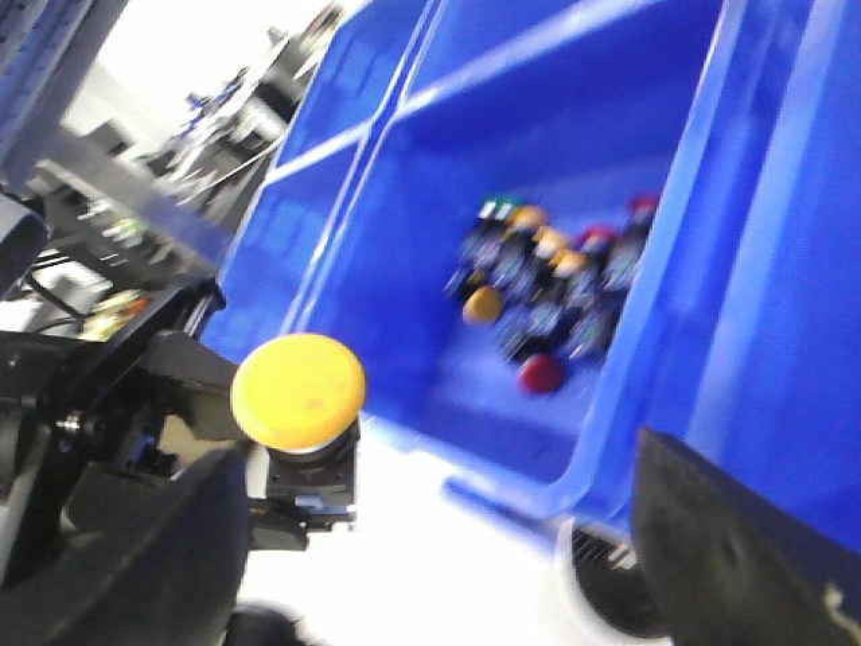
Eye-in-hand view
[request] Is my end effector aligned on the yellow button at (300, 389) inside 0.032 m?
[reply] No.
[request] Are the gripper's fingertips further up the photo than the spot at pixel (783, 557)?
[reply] Yes.
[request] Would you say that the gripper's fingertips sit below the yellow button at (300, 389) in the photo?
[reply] Yes.
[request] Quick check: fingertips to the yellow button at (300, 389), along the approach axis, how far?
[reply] Approx. 7.0 cm.
